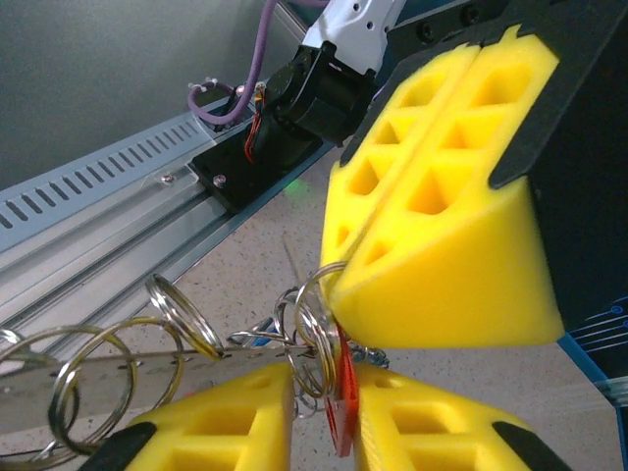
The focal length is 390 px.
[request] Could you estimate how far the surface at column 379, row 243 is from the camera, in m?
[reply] approx. 0.073 m
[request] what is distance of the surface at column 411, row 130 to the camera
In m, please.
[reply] approx. 0.086 m
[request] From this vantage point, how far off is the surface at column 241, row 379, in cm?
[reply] approx. 8.2 cm
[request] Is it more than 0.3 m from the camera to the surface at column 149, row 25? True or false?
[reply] true
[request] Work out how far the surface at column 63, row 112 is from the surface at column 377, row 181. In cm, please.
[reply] approx. 34.9 cm
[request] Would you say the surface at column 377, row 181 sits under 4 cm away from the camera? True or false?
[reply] false
